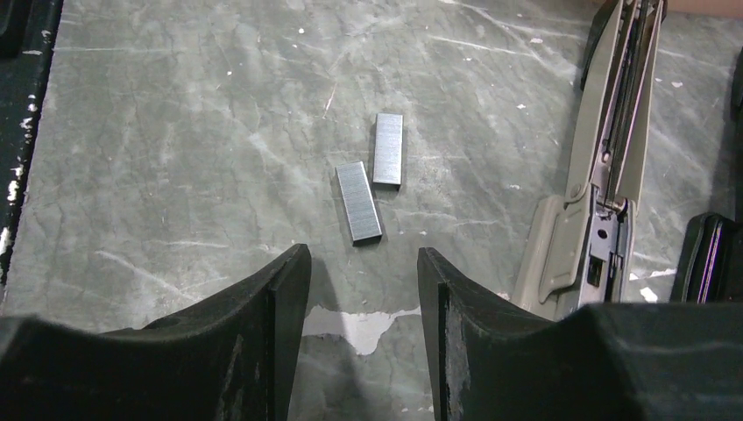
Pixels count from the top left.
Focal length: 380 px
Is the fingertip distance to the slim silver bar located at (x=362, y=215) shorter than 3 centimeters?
Yep
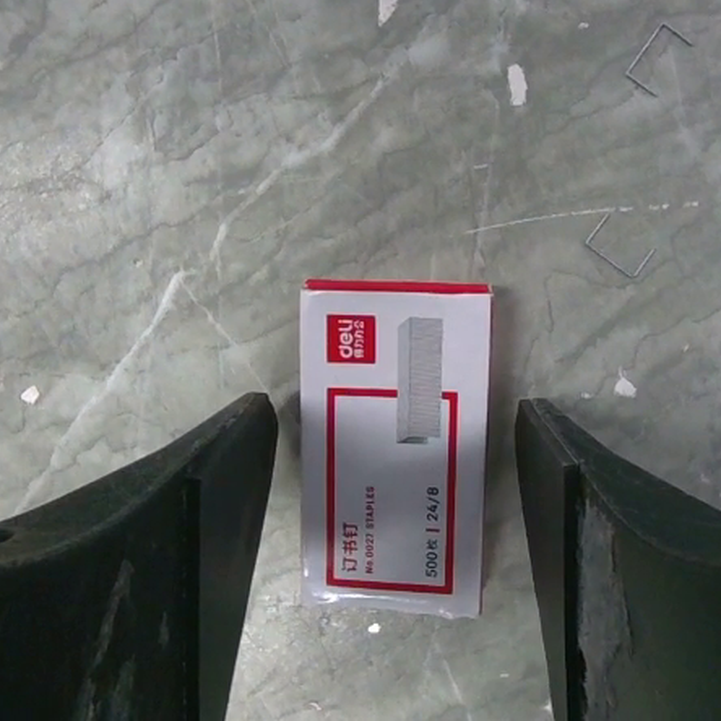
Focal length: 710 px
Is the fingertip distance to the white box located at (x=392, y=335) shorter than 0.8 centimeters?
Nope
